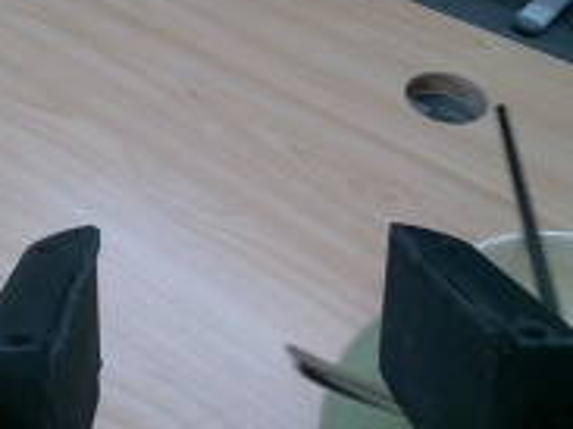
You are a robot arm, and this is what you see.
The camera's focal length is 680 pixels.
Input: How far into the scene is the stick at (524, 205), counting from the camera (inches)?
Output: 14.5 in
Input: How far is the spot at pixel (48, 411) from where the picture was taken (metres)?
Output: 0.067 m
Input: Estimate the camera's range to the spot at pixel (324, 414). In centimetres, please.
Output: 28.4 cm
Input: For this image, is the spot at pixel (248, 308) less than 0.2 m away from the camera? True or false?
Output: False
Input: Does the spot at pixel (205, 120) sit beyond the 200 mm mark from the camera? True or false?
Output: True
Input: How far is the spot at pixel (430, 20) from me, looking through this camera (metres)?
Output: 0.494 m
